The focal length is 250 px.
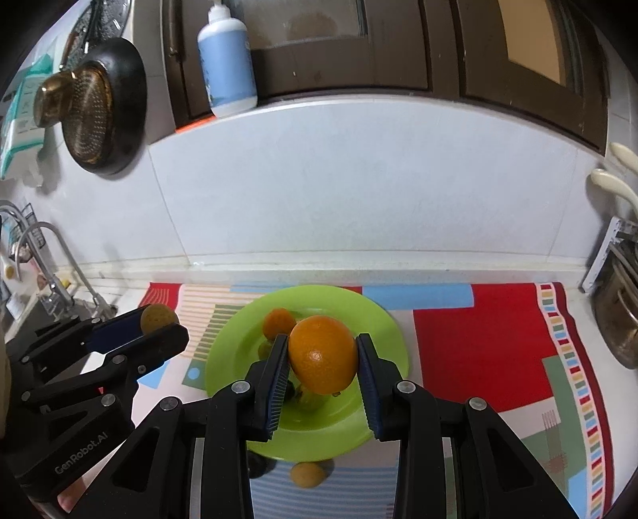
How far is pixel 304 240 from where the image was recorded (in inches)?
12.37

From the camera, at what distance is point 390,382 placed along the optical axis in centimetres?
7.9

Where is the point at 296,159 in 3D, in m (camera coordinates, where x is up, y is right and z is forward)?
(0.125, -0.029, 0.246)

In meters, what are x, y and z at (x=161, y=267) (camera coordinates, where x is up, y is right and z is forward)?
(0.012, -0.283, 0.365)

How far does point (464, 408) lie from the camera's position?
62 millimetres

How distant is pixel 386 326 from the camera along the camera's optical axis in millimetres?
267

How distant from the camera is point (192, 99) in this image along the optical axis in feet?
0.82

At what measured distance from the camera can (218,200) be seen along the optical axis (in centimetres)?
28.6

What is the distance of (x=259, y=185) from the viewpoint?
270 mm

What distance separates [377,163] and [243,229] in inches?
7.42

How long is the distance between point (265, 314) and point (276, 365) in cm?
22.2

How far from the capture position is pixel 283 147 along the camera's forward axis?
238mm

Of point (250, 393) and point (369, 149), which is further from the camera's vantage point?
point (369, 149)

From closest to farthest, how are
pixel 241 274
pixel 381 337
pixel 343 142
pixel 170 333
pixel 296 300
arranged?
pixel 170 333 → pixel 343 142 → pixel 381 337 → pixel 296 300 → pixel 241 274

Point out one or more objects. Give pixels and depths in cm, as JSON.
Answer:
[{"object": "large orange", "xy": [322, 352], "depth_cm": 9.8}, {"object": "small orange fruit", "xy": [307, 472], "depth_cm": 15.1}, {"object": "patterned mat", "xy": [478, 331], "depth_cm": 25.6}]

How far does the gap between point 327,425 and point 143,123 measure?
0.41 metres

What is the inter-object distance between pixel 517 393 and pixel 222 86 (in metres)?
0.47

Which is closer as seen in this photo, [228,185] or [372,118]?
[372,118]
